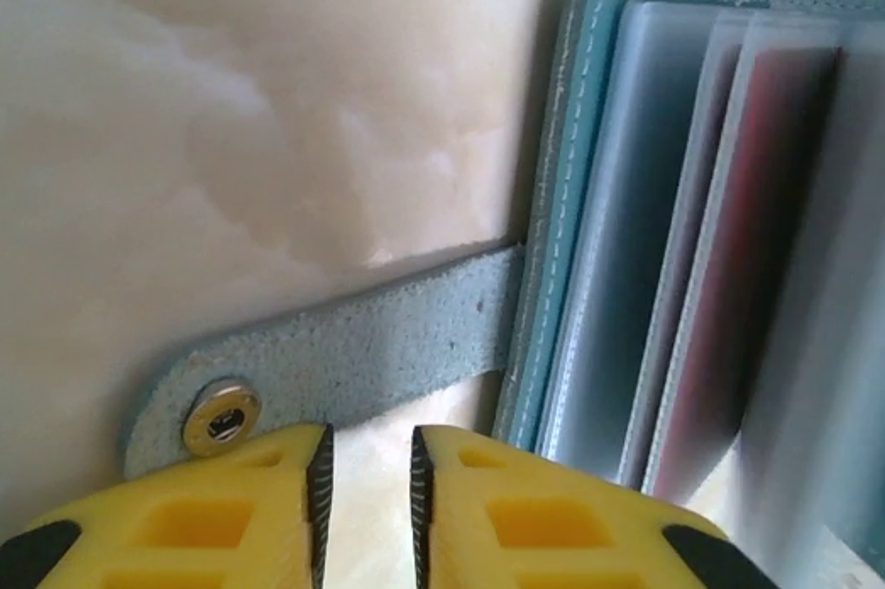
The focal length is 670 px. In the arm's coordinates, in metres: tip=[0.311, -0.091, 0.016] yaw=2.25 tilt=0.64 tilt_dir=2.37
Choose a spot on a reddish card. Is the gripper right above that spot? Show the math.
Reddish card: at (765, 241)
Where the gripper would land: (352, 438)
Gap right in the image: about 0.070 m
Gap up in the image: about 0.020 m
Image right, in the arm's axes = (cos(yaw), sin(yaw)) = (cos(2.25), sin(2.25)) = (-0.628, 0.778)
Image up, in the arm's axes = (-sin(yaw), cos(yaw)) = (-0.778, -0.628)
Move = gap right * image right + gap up * image up = 0.070 * (-0.628, 0.778) + 0.020 * (-0.778, -0.628) = (-0.060, 0.042) m
Target = tip + move = (0.311, -0.091) + (-0.060, 0.042) = (0.251, -0.049) m
Length of the move = sqrt((-0.060)^2 + 0.042^2) = 0.073 m
Lined up (within 0.02 m)? 0.073 >= 0.02, so no
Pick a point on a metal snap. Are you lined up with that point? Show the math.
Metal snap: at (222, 413)
Where the gripper would land: (352, 438)
Gap right in the image: about -0.020 m
Gap up in the image: about 0.015 m
Image right, in the arm's axes = (cos(yaw), sin(yaw)) = (cos(2.25), sin(2.25)) = (-0.628, 0.778)
Image up, in the arm's axes = (-sin(yaw), cos(yaw)) = (-0.778, -0.628)
Move = gap right * image right + gap up * image up = -0.020 * (-0.628, 0.778) + 0.015 * (-0.778, -0.628) = (0.001, -0.025) m
Target = tip + move = (0.311, -0.091) + (0.001, -0.025) = (0.312, -0.116) m
Length of the move = sqrt(0.001^2 + (-0.025)^2) = 0.025 m
Lined up (within 0.02 m)? 0.025 >= 0.02, so no
